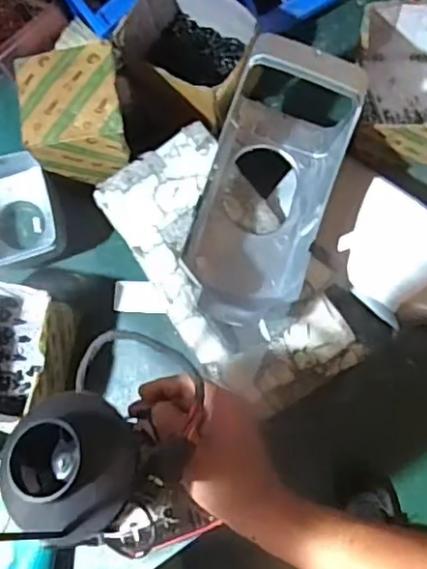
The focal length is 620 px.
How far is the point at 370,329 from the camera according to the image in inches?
27.04

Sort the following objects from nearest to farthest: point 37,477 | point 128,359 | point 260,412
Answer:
point 37,477
point 260,412
point 128,359

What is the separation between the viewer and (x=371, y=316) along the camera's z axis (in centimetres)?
68.5

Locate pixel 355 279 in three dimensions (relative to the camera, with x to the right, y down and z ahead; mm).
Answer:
(150, -5, 653)

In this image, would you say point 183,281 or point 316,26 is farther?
point 316,26

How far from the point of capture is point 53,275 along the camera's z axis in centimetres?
72.5

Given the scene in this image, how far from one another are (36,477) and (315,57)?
441 millimetres

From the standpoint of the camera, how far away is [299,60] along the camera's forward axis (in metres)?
0.586

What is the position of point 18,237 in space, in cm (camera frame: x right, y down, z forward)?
(-23.6, -5.7, 75.3)

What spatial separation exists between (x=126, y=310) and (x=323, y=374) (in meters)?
0.242

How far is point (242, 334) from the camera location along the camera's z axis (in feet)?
2.280

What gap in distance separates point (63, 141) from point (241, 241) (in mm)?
207

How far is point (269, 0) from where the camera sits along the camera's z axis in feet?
2.453

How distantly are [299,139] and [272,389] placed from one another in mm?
279

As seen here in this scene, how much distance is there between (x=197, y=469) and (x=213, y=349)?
0.645 feet

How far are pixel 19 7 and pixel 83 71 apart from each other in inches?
9.50

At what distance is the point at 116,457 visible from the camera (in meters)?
0.415

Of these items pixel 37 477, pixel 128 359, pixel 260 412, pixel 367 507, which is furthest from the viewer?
pixel 367 507

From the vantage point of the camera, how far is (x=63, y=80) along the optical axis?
24.81 inches

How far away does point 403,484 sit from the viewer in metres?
1.300

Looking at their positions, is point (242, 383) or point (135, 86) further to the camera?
point (135, 86)

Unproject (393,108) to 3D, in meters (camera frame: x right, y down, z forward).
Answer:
(0.210, -0.205, 0.723)

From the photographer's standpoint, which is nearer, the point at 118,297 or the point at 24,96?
the point at 24,96
